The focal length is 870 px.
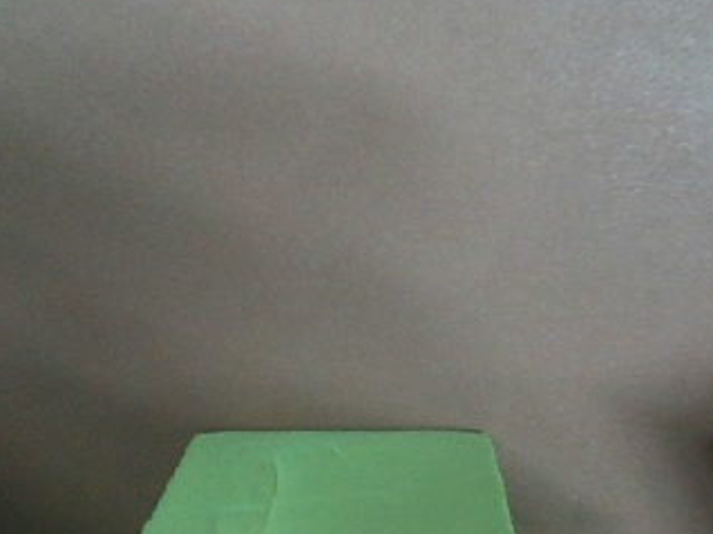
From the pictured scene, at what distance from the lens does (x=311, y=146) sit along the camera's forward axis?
0.535ft

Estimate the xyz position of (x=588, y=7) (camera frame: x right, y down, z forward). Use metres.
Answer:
(0.042, -0.046, 0.155)

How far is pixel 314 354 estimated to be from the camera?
171 mm

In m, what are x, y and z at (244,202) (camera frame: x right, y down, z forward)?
(-0.021, -0.012, 0.166)

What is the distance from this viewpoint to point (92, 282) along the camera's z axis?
0.560ft

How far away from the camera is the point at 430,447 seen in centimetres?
16.4

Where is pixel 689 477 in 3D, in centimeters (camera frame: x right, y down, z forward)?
(6.8, 4.3, 17.1)

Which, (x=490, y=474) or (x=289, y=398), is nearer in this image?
(x=490, y=474)

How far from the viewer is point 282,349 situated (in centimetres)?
17.1

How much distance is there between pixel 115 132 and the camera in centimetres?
16.5

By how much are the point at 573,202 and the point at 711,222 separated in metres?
0.027

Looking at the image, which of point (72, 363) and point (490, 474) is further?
point (72, 363)

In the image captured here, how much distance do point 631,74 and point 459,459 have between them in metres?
0.077

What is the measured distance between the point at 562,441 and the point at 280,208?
2.86 inches

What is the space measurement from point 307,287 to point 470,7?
60 millimetres

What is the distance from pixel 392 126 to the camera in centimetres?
16.1

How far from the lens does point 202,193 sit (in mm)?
166

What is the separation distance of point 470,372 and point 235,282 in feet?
0.161

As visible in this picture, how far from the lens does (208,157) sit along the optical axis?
16.5cm
